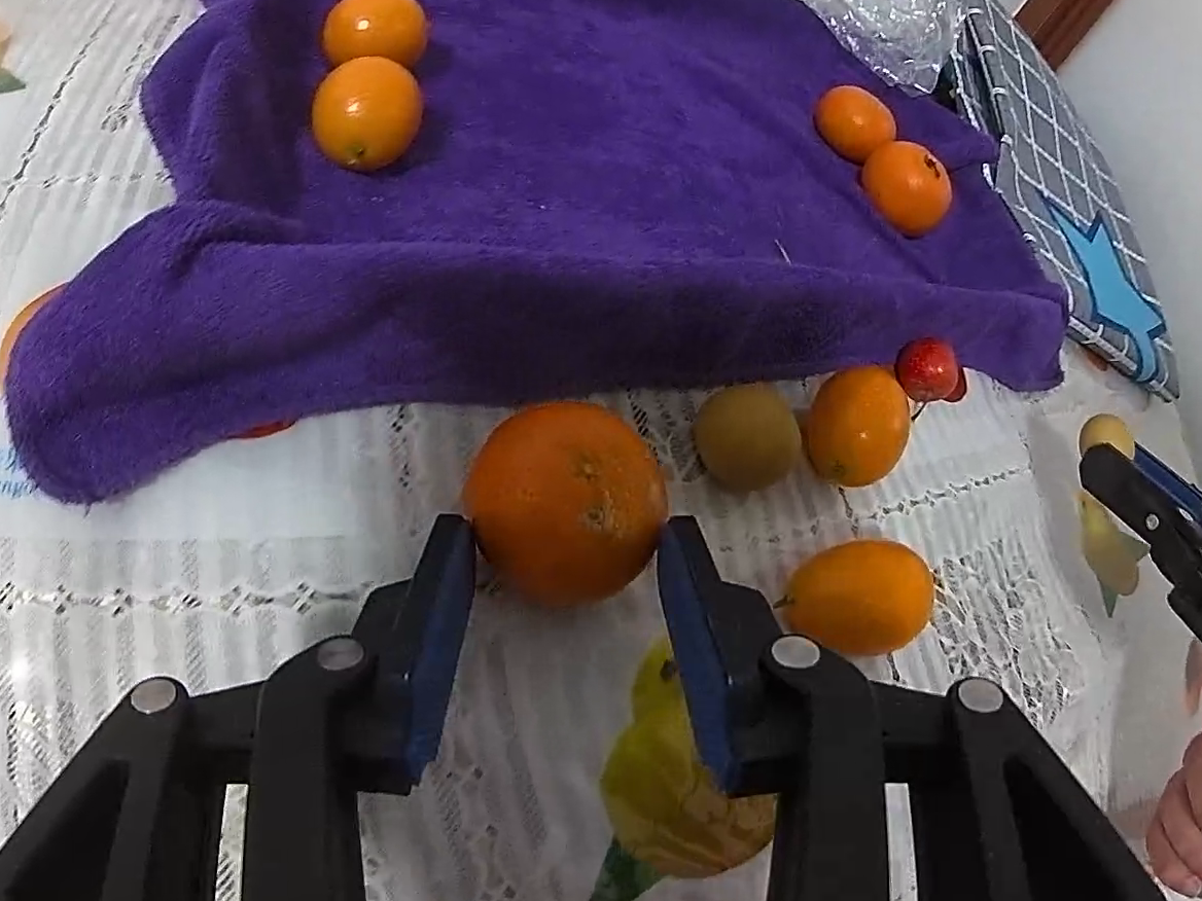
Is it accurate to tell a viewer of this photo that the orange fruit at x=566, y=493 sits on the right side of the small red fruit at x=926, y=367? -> No
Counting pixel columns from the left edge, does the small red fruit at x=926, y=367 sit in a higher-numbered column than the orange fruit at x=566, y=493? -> Yes
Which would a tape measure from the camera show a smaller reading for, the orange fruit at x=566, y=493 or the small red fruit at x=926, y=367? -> The orange fruit
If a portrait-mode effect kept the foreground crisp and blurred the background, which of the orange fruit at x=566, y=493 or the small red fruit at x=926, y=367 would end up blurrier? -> The small red fruit
